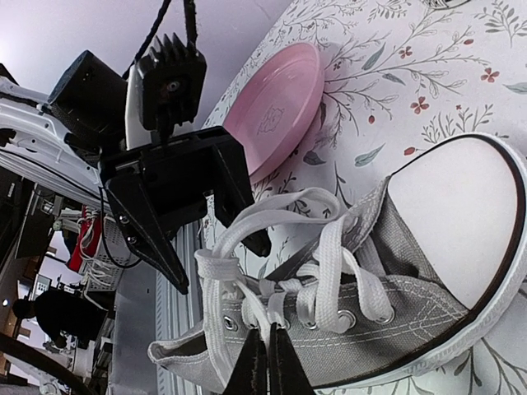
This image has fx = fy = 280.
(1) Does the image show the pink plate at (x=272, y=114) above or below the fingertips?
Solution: Above.
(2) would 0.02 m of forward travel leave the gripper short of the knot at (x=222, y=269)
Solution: Yep.
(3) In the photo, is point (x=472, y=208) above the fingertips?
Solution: Yep.
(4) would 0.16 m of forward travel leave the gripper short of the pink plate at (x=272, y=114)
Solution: Yep.
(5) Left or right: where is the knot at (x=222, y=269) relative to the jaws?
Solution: Left.
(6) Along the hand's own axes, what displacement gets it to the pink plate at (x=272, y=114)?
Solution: 0.009 m to the right, 0.036 m up and 0.278 m forward.
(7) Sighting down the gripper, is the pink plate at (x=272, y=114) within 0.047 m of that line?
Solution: Yep.
